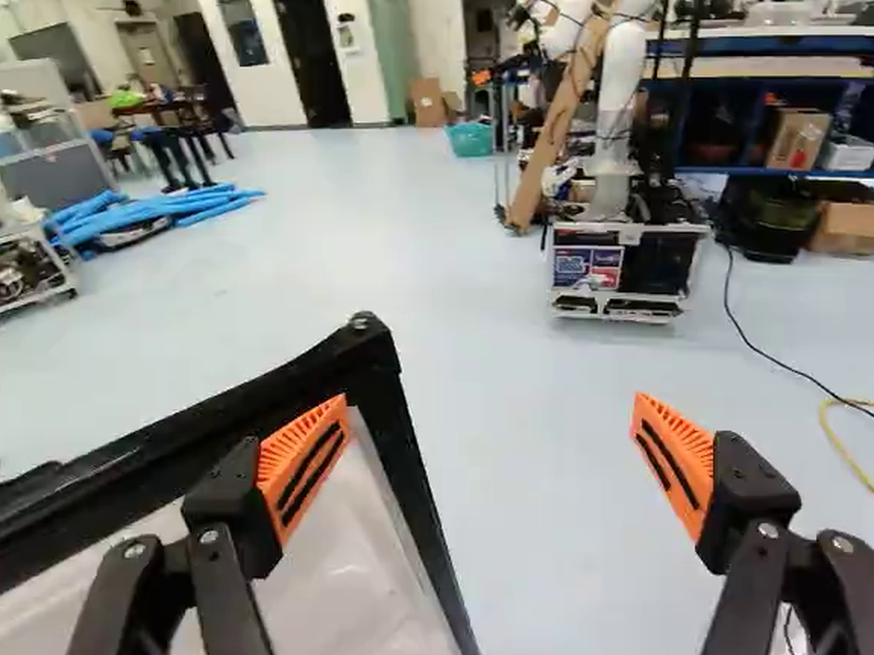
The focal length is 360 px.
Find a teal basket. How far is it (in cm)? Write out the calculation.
Pixel: (471, 138)
Edge pixels: (449, 140), (492, 140)
Apparent span = 492 - 449 = 43 px
True span ≈ 48.6 cm
Distance from the camera = focal length × true span / apparent span = 360 × 48.6 / 43 = 406.9 cm
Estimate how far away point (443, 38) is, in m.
5.787
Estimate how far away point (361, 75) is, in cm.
572.3
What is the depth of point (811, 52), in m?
1.610
